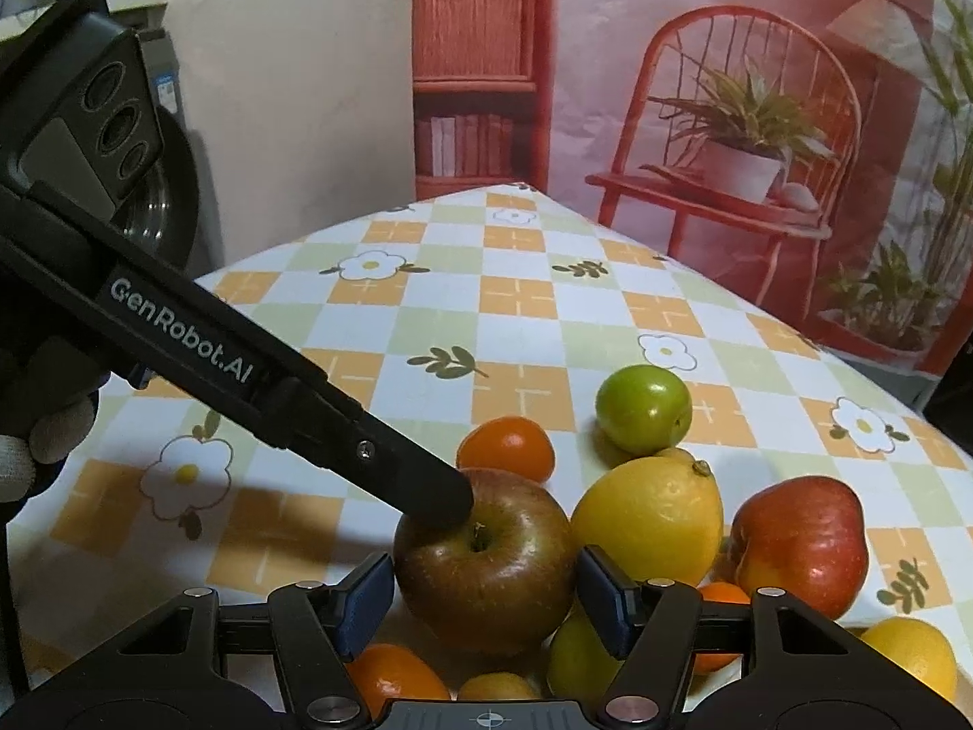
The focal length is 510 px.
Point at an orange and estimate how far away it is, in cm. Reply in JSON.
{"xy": [505, 448], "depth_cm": 21.3}
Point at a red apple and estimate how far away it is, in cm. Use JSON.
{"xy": [799, 551], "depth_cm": 15.4}
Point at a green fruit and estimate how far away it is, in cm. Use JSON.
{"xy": [643, 407], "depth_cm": 22.7}
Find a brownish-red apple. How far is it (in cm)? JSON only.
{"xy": [487, 571], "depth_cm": 13.0}
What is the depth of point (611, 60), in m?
0.568
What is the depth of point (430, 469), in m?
0.135
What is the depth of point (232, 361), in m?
0.086
